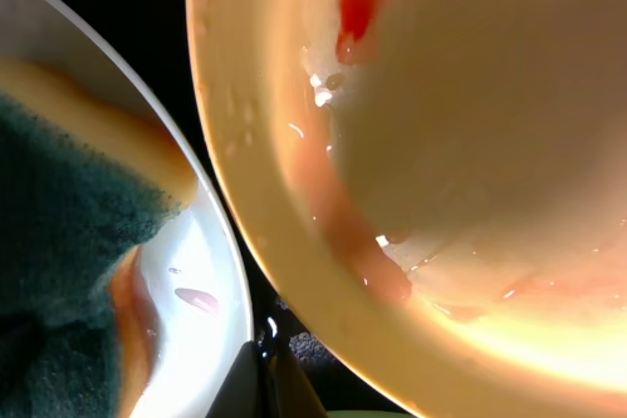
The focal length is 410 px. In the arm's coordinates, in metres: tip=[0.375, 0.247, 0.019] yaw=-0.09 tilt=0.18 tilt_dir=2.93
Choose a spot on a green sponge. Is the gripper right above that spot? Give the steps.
Green sponge: pixel (49, 205)
Spot straight below the gripper: (269, 311)
Error right in the image: about -0.049 m
Error up in the image: about 0.035 m
Image right, in the arm's axes = (cos(yaw), sin(yaw)) = (cos(-0.09), sin(-0.09)) = (0.996, -0.090)
Image up, in the arm's axes = (-sin(yaw), cos(yaw)) = (0.090, 0.996)
Move = error right * image right + error up * image up = -0.049 * (0.996, -0.090) + 0.035 * (0.090, 0.996) = (-0.046, 0.039) m
Target = tip + move = (0.375, 0.247) + (-0.046, 0.039) = (0.329, 0.286) m
Length of the move = sqrt((-0.046)^2 + 0.039^2) = 0.060 m
Lined up (within 0.02 m)? 0.060 >= 0.02, so no
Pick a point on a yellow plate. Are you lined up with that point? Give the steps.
Yellow plate: pixel (510, 406)
Spot straight below the gripper: (269, 311)
Error right in the image: about 0.065 m
Error up in the image: about -0.014 m
Image right, in the arm's axes = (cos(yaw), sin(yaw)) = (cos(-0.09), sin(-0.09)) = (0.996, -0.090)
Image up, in the arm's axes = (-sin(yaw), cos(yaw)) = (0.090, 0.996)
Move = error right * image right + error up * image up = 0.065 * (0.996, -0.090) + (-0.014) * (0.090, 0.996) = (0.063, -0.020) m
Target = tip + move = (0.375, 0.247) + (0.063, -0.020) = (0.438, 0.227) m
Length of the move = sqrt(0.063^2 + (-0.020)^2) = 0.066 m
Lined up (within 0.02 m)? 0.066 >= 0.02, so no
